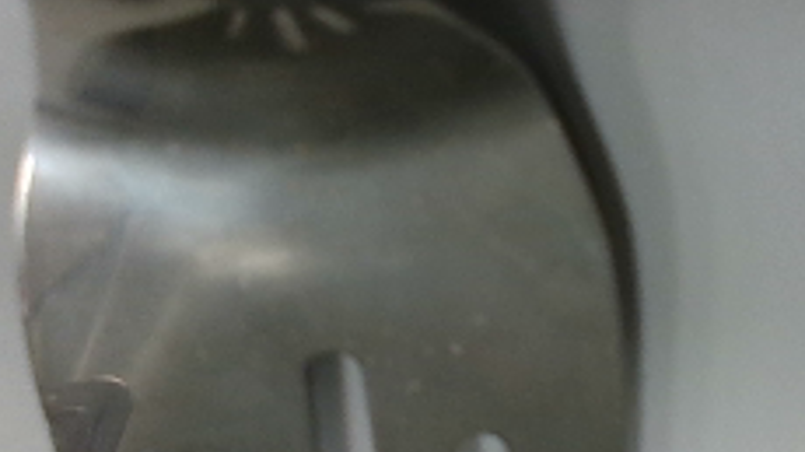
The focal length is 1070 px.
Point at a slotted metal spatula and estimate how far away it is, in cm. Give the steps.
Pixel: (302, 180)
Edge pixels: (26, 231), (603, 231)
Size in pixels = 603 − 26 = 577 px
Real size ≈ 4.0 cm
Depth = focal length × real size / size in pixels = 1070 × 4.0 / 577 = 7.4 cm
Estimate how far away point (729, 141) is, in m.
0.076
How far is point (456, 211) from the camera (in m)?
0.074
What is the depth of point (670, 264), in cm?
8.0
